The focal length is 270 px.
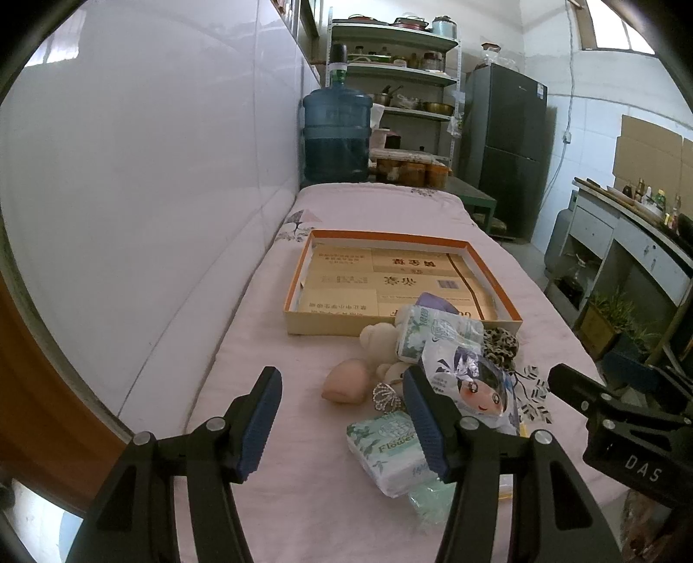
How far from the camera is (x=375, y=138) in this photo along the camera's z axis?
48.51 inches

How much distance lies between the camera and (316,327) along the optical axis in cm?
29.9

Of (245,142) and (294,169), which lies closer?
(245,142)

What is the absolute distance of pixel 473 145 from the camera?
1648 mm

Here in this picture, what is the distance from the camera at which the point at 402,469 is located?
0.442 ft

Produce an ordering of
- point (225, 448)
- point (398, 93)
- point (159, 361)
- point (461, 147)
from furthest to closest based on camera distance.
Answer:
point (461, 147) → point (398, 93) → point (159, 361) → point (225, 448)

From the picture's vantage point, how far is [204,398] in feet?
0.753

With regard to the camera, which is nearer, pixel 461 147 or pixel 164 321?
pixel 164 321

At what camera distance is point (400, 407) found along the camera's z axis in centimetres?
20.8

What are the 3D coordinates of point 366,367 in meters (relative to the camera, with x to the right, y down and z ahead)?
(0.022, 0.060, 0.238)

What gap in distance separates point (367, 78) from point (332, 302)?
2.193 meters

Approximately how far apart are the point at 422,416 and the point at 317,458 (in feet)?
0.478

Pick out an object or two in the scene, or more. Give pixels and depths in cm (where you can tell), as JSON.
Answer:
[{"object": "white plush", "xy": [379, 340], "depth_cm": 25.4}, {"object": "empty orange-rimmed cardboard tray", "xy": [303, 277], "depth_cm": 39.0}, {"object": "cartoon-face pack", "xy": [472, 381], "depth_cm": 16.5}, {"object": "peach squishy", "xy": [345, 384], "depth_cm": 21.9}, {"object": "white tiled wall", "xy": [152, 195], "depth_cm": 16.8}, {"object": "blue water jug", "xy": [337, 134]}]

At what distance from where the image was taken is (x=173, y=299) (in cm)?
21.4

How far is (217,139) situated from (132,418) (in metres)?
0.321

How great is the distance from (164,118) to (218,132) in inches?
4.83

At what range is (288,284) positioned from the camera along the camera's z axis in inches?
15.39

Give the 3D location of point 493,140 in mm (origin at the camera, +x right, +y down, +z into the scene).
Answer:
(1122, -1199, 1471)
